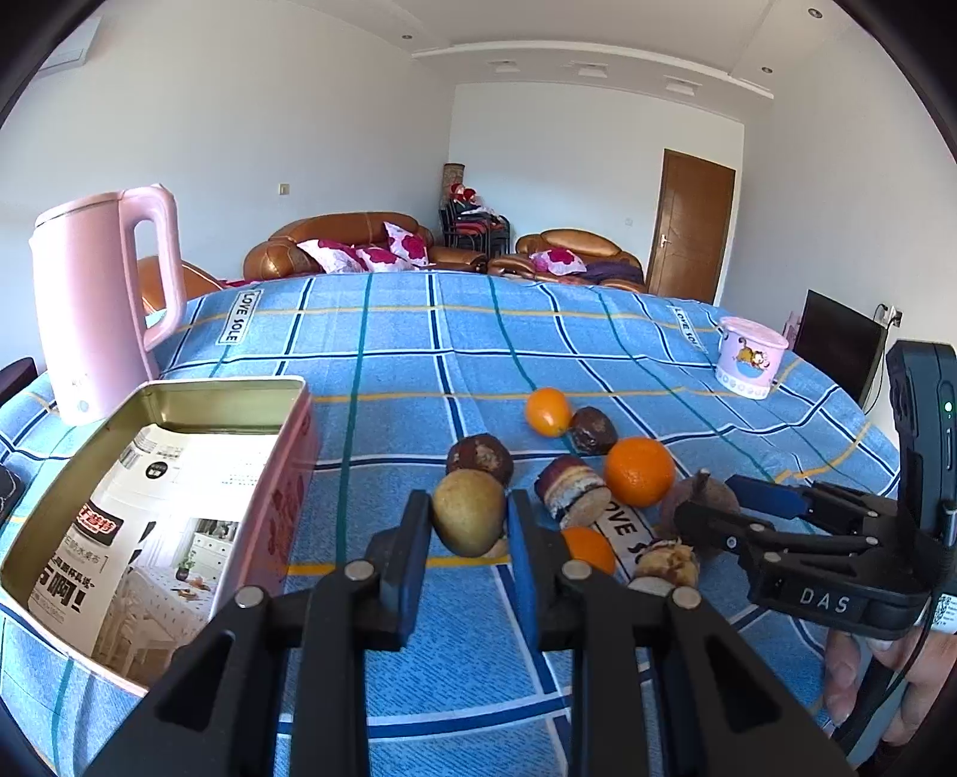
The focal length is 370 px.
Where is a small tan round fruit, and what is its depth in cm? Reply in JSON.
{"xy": [470, 497], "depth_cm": 10.9}
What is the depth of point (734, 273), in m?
3.118
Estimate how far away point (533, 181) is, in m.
3.645
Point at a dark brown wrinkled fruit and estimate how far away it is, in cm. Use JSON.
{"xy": [479, 452], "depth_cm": 20.6}
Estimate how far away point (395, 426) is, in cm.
25.8
